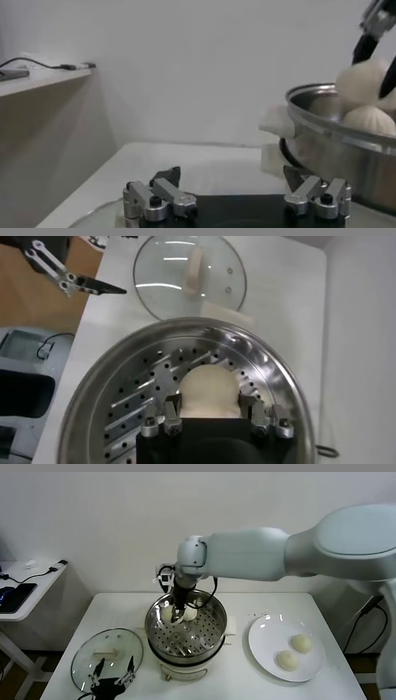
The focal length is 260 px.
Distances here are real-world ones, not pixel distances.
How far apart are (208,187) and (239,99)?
0.260 m

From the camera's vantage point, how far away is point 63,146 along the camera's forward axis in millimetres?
825

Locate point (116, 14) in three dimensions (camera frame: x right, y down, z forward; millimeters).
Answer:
(-211, -260, 685)

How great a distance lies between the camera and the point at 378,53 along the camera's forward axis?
1.915ft

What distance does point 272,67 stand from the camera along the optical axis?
64.4 cm

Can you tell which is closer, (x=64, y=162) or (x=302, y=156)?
(x=302, y=156)

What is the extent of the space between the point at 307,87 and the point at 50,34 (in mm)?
694

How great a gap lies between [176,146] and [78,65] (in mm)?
340

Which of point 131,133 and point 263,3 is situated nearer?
point 263,3

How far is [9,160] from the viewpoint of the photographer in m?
0.876

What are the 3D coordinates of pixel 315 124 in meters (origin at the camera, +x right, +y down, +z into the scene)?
(0.123, 0.011, 0.260)

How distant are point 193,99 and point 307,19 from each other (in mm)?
353

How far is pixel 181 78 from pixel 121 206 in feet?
1.161

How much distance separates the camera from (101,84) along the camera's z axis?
0.748 metres

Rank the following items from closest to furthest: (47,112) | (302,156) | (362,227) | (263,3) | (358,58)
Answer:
(362,227) → (302,156) → (358,58) → (263,3) → (47,112)

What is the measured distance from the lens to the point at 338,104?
401 millimetres

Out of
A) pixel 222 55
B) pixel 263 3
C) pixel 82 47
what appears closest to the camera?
pixel 263 3

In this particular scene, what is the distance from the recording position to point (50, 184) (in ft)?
2.872

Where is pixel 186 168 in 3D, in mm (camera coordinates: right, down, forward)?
(-24, 127, 607)

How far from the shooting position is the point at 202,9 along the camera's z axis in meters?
0.640

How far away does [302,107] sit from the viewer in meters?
0.382

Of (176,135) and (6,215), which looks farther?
(6,215)

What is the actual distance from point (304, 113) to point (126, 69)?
0.558 meters
